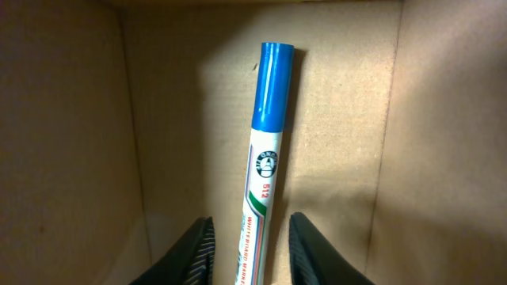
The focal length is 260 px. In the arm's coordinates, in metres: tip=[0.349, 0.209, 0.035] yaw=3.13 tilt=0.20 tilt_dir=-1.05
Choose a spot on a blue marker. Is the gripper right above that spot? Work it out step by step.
Blue marker: pixel (275, 66)
Going straight down, the gripper lands at: (256, 201)
Gap right in the picture ≈ 0.007 m
Gap up in the picture ≈ 0.061 m
Picture right, in the arm's axes = (cos(yaw), sin(yaw)) = (cos(3.13), sin(3.13)) = (-1.000, 0.012)
Picture up, in the arm's axes = (-sin(yaw), cos(yaw)) = (-0.012, -1.000)
Move = gap right × picture right + gap up × picture up = 0.007 × (-1.000, 0.012) + 0.061 × (-0.012, -1.000) = (-0.008, -0.061) m
New position = tip + move = (0.349, 0.209) + (-0.008, -0.061) = (0.341, 0.148) m
Length of the move = √((-0.008)² + (-0.061)²) = 0.062 m
Lined up (within 0.02 m)? 0.062 ≥ 0.02, so no
